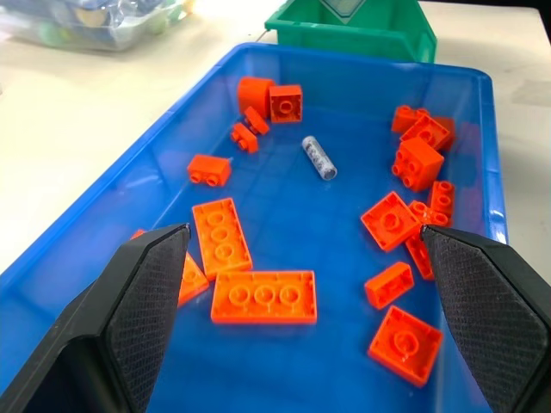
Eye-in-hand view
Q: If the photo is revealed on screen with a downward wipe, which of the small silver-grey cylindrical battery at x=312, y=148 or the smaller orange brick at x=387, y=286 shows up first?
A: the small silver-grey cylindrical battery
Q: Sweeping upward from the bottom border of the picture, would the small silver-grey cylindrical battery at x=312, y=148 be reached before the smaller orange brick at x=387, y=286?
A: no
